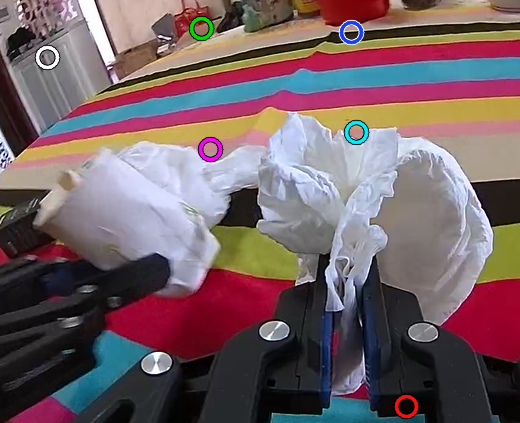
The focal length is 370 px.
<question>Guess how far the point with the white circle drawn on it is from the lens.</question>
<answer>about 107.8 in</answer>
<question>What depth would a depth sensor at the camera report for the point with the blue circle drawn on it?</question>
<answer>about 21.3 in</answer>
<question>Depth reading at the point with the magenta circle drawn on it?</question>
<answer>about 14.9 in</answer>
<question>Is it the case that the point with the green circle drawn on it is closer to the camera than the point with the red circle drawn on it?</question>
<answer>no</answer>
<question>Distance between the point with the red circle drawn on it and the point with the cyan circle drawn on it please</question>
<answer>about 10.8 in</answer>
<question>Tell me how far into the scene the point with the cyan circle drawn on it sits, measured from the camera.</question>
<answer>about 12.2 in</answer>
